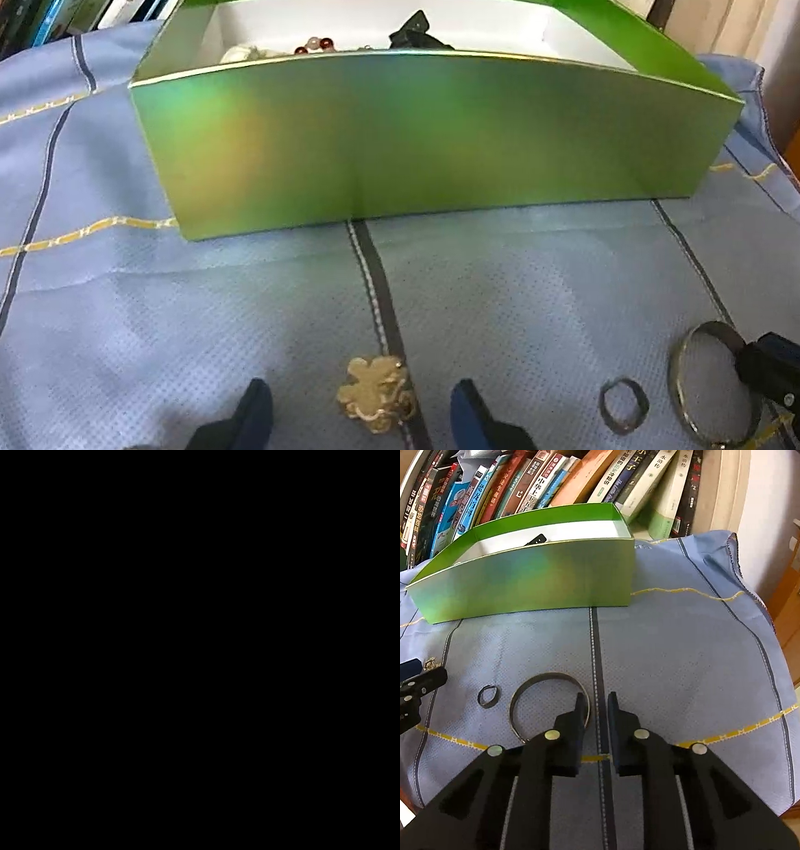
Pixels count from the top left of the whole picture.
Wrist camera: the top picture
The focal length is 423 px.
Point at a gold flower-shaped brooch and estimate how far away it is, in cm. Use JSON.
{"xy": [377, 404], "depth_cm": 12.1}
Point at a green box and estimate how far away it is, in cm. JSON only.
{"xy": [428, 140], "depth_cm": 14.0}
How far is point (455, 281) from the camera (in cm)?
15.5
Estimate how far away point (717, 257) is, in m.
0.17
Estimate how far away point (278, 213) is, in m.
0.16
